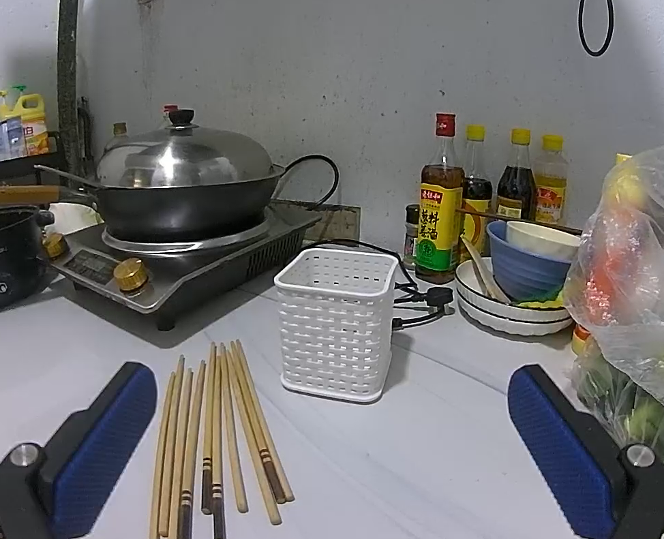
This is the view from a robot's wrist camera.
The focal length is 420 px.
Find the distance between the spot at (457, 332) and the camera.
19.9 inches.
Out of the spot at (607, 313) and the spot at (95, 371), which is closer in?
The spot at (607, 313).
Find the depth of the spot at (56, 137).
38.7 inches.
